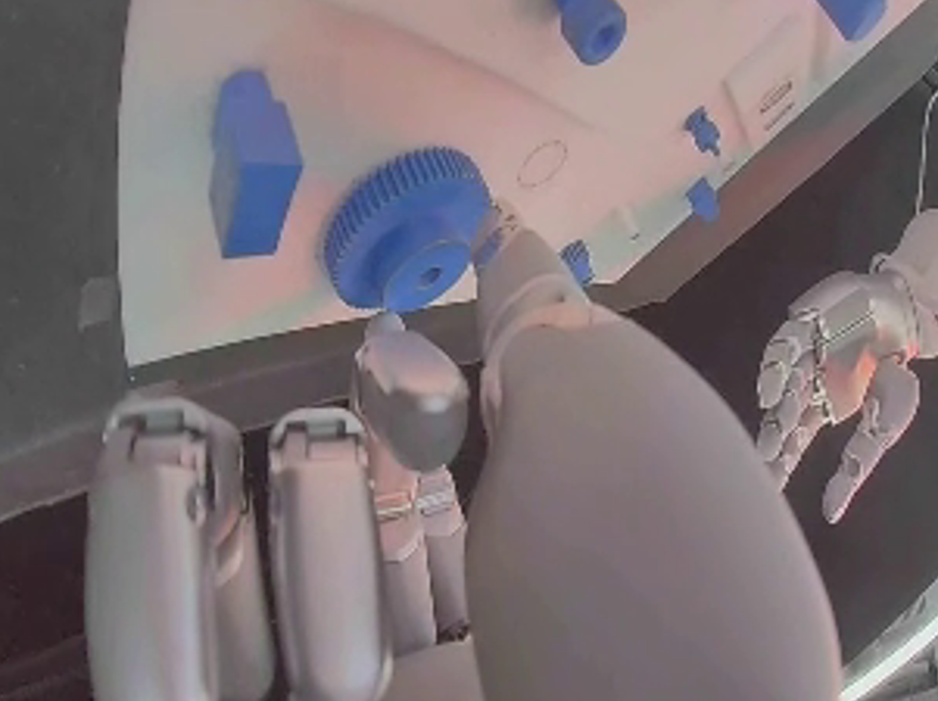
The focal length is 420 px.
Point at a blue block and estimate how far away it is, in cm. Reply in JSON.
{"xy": [257, 160], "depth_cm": 6.2}
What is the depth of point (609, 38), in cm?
9.7
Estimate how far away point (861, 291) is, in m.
0.25
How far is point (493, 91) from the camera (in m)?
0.12
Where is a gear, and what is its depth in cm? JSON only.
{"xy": [409, 232], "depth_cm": 13.6}
